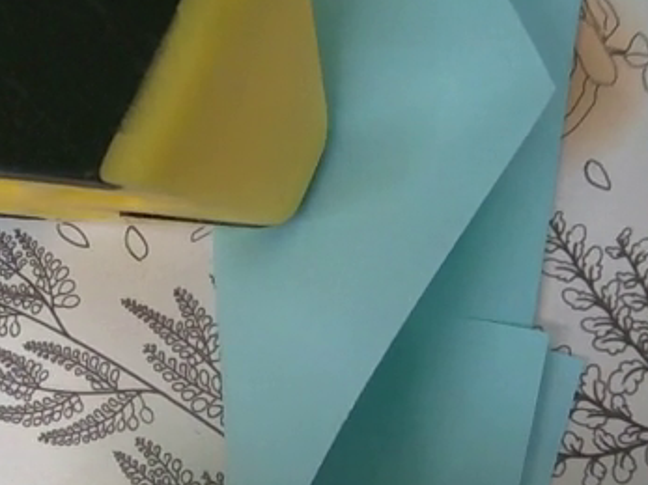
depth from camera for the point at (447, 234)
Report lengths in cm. 9.8 cm
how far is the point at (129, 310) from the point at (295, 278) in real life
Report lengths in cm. 2.5 cm
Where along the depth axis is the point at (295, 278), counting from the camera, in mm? 101 mm
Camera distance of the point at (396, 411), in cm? 9.8 cm
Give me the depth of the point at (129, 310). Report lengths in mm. 105 mm
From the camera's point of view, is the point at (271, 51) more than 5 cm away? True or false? True
